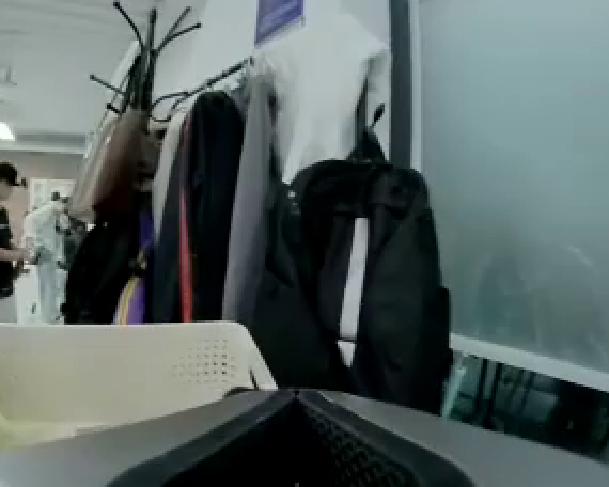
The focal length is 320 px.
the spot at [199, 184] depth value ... 745 millimeters.
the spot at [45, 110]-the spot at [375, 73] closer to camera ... The spot at [375, 73].
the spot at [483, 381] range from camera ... 1421 millimeters.
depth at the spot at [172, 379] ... 386 millimeters.
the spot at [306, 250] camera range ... 531 millimeters.
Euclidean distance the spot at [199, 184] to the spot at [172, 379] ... 485 millimeters.
